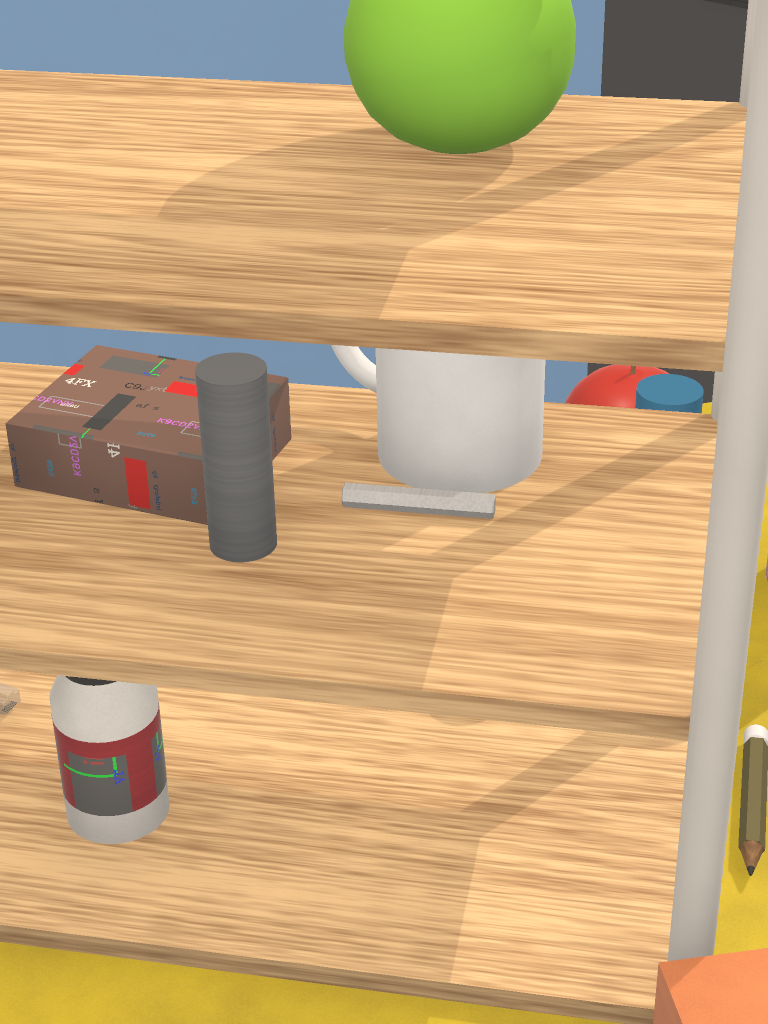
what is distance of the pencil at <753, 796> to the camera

73.5 centimetres

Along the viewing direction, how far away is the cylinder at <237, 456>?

62.6 centimetres

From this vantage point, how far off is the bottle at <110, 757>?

69.4 centimetres

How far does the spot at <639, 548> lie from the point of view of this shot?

65.3 centimetres

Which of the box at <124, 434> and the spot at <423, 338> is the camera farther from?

the box at <124, 434>

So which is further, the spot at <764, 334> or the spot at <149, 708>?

the spot at <149, 708>

